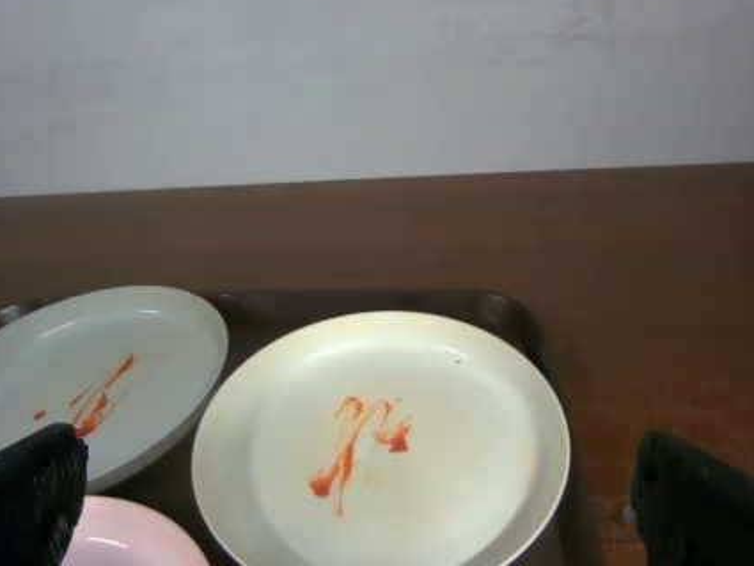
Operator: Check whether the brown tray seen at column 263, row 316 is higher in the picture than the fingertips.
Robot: Yes.
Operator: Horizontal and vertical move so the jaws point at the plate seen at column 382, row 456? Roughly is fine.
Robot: 1 centimeter right; 15 centimeters down.
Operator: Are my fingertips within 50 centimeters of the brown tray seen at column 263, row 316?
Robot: Yes.
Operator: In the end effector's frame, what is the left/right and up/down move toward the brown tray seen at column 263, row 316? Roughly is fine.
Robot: Go 7 centimeters left and 15 centimeters down.
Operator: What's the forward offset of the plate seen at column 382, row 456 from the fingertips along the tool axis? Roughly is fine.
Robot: 15 centimeters.
